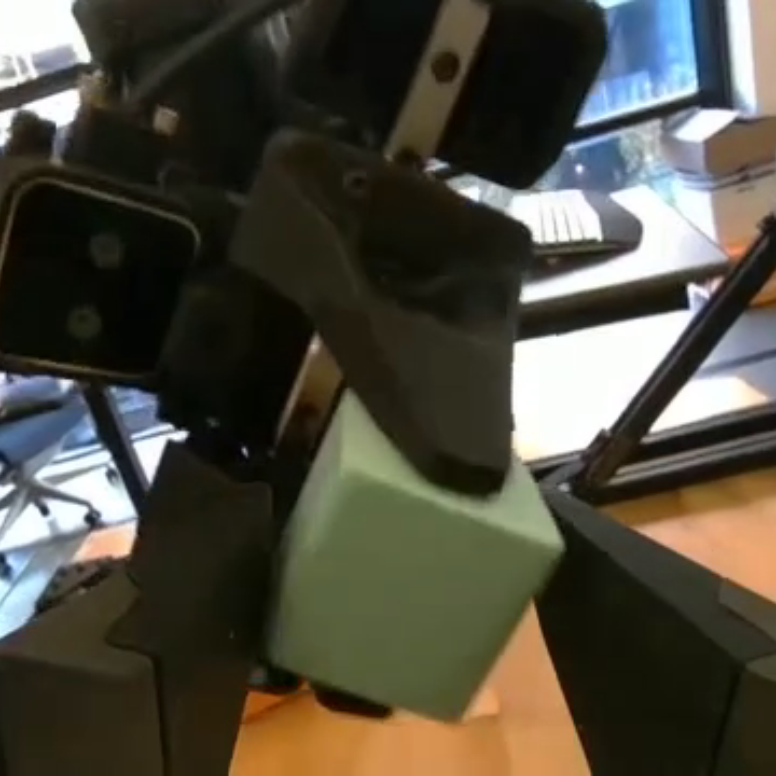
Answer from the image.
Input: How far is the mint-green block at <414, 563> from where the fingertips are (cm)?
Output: approx. 2.6 centimetres
